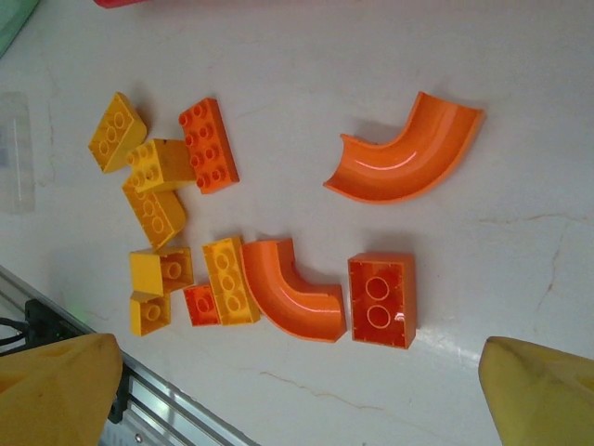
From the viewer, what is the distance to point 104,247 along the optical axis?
366 mm

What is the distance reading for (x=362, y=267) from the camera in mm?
201

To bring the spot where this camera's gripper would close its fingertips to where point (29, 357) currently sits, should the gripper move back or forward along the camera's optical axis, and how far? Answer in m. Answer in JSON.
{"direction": "back", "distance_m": 0.017}

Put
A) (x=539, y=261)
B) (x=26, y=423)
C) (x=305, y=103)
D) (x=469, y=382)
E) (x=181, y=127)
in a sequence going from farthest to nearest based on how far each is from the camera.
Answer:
(x=181, y=127), (x=305, y=103), (x=469, y=382), (x=539, y=261), (x=26, y=423)

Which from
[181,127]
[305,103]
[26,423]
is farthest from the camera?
[181,127]

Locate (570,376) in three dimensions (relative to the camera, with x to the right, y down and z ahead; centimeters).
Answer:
(5.3, 3.0, 7.0)

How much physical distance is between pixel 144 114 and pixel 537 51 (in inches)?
10.98

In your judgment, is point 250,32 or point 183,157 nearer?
point 250,32

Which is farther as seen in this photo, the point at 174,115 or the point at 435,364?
the point at 174,115

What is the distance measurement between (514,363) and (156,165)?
0.774 feet

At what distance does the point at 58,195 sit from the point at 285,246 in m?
0.303

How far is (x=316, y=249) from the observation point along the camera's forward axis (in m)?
0.238

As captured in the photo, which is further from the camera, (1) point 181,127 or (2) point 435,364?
(1) point 181,127

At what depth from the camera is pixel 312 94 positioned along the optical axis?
226 millimetres

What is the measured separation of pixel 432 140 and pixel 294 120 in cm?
9.0

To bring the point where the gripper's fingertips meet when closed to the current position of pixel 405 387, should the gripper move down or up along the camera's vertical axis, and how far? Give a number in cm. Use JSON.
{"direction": "down", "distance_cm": 6.6}

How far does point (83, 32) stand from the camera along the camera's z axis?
0.338m

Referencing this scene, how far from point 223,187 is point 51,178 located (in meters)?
0.260

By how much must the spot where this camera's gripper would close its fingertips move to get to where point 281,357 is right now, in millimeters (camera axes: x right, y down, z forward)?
(-11, 64, 172)

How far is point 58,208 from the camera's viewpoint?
1.325 ft

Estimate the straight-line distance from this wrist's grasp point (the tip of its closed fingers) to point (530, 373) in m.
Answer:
0.051

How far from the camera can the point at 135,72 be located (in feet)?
1.009

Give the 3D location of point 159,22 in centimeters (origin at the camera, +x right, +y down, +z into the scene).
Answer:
(-10.8, -15.8, 28.6)

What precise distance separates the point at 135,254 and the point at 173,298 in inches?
2.19

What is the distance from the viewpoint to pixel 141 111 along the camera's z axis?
310mm

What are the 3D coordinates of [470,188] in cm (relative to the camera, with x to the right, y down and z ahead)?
(9.0, -1.8, 18.7)

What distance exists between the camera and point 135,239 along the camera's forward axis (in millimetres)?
337
